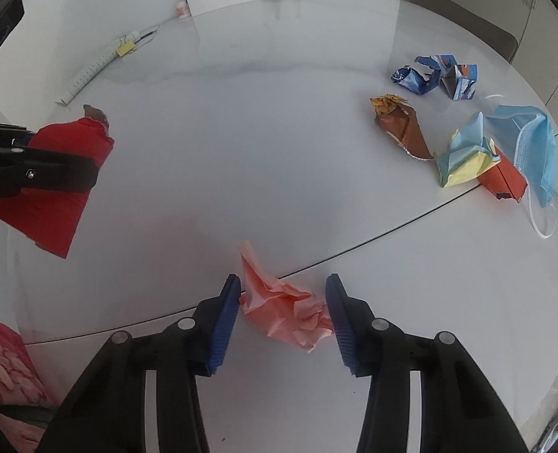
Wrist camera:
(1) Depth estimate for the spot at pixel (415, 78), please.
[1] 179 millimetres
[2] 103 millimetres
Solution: [1]
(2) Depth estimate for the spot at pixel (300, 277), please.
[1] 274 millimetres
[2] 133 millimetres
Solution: [2]
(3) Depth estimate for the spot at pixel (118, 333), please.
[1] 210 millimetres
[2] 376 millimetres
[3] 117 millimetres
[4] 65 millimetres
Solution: [4]
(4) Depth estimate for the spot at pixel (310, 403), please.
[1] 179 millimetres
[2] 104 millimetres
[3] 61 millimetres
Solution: [2]
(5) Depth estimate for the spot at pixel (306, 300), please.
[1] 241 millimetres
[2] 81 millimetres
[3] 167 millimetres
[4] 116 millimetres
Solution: [4]
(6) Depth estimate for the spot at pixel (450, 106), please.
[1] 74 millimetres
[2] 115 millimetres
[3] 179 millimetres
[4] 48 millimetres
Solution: [3]
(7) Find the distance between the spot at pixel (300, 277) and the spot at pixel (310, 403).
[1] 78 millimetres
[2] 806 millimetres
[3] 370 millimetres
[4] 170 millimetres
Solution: [1]
